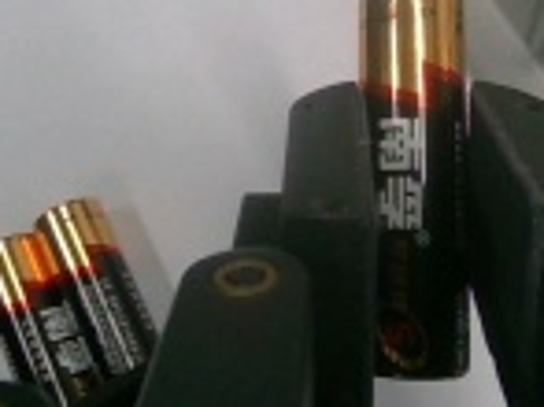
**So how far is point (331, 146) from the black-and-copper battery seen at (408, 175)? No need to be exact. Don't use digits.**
twelve millimetres

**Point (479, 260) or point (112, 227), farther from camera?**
point (112, 227)

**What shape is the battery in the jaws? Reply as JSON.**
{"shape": "cylinder"}

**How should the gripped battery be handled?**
Gently, without crushing or puncturing it.

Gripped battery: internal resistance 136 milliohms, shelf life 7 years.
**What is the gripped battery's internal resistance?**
Its internal resistance is 136 milliohms.

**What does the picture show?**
A dark gripper holds a black-and-copper battery upright between its jaws, with more of the same batteries at the lower left against a pale background.

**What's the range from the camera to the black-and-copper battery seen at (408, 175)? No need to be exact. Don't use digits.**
ninety millimetres

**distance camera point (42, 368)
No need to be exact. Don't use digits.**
one hundred fifty-eight millimetres

